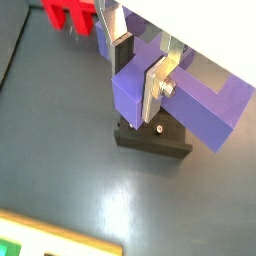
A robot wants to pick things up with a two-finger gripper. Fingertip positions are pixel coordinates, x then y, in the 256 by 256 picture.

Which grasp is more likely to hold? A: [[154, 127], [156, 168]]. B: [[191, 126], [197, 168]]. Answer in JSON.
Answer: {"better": "A", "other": "slips"}

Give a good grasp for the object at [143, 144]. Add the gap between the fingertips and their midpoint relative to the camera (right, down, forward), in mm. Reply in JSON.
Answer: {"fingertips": [[149, 158], [151, 135]], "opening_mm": 30, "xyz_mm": [44, 23, 268]}

